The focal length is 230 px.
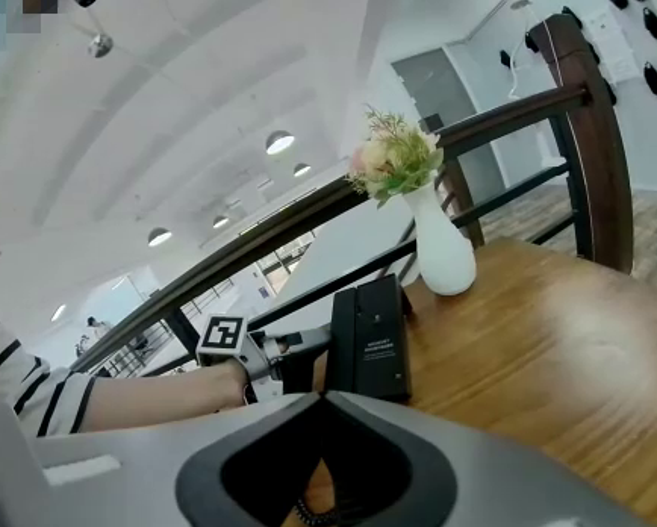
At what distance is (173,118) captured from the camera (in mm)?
3161

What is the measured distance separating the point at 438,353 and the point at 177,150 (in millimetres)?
5381

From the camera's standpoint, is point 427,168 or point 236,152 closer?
point 427,168

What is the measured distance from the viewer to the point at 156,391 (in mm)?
213

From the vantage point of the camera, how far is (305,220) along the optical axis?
56.2cm

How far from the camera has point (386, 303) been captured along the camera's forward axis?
13.79 inches

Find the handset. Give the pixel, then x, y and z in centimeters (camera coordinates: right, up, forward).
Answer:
(339,338), at (1.8, -11.7, 34.5)

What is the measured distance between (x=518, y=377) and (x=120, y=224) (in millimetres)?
6963

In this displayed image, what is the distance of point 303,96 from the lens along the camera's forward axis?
4.352m

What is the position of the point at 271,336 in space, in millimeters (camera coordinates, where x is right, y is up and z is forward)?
(-82, -106, 315)

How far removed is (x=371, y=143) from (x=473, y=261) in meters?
0.290

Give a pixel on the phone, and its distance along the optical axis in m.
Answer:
(370, 338), 0.323 m

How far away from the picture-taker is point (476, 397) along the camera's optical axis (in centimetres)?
22.7

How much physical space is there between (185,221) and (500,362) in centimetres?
679.3

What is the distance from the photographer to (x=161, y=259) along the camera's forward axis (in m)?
5.311

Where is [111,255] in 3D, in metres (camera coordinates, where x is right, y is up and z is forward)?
(-5.374, 0.303, 4.417)

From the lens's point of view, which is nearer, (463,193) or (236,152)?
(463,193)

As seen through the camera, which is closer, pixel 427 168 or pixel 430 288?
pixel 427 168

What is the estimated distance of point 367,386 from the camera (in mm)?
283
